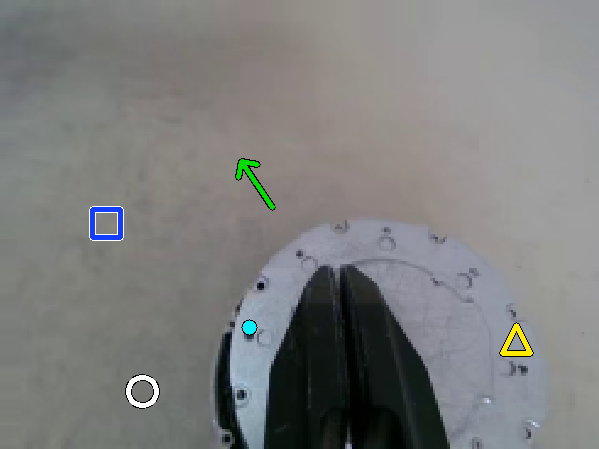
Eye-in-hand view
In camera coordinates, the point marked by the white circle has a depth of 13.2 centimeters.
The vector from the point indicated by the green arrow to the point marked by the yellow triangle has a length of 14.2 centimeters.
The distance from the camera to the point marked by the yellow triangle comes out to 9.2 centimeters.
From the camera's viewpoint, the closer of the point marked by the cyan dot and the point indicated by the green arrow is the point marked by the cyan dot.
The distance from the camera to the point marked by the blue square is 16.8 centimeters.
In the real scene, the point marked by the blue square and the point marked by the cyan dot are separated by 11.0 centimeters, point to point.
